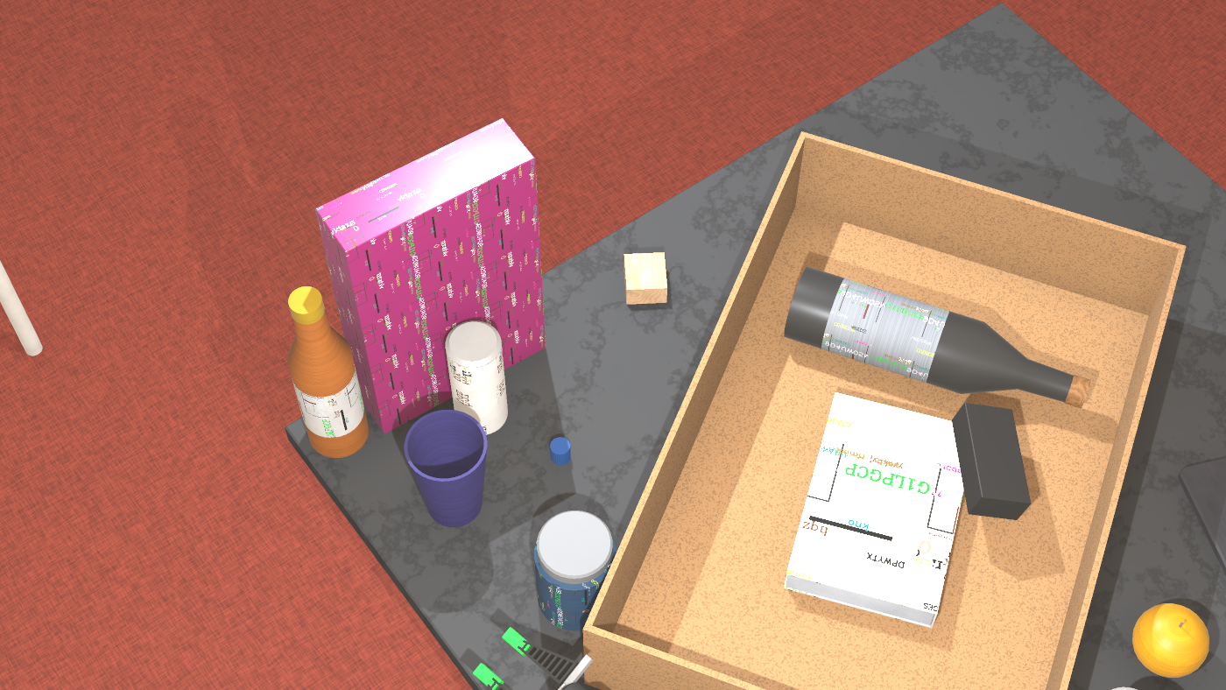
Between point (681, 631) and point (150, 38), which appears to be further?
point (150, 38)

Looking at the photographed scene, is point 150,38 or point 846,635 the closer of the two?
point 846,635

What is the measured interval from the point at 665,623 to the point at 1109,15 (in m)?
2.118

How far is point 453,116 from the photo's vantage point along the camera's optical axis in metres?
3.194

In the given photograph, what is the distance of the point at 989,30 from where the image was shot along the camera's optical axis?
2053mm

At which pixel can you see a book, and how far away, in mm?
[879, 511], 1664 mm

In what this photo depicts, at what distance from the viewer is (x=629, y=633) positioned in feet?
5.343

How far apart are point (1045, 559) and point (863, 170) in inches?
17.29

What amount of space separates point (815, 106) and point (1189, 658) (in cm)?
180.0

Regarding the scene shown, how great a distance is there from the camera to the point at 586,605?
158.4 centimetres

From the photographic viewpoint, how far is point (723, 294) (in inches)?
72.60

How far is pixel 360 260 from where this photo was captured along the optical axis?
1.514 metres

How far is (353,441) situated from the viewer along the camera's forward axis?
1.721 meters

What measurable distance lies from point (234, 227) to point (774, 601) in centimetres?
168.7

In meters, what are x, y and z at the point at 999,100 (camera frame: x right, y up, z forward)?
(0.440, 0.279, 1.993)

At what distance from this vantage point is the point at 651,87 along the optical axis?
3234 millimetres

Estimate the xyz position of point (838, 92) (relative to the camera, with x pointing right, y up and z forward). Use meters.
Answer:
(0.416, 0.466, 3.228)

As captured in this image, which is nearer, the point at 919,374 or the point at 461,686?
the point at 919,374
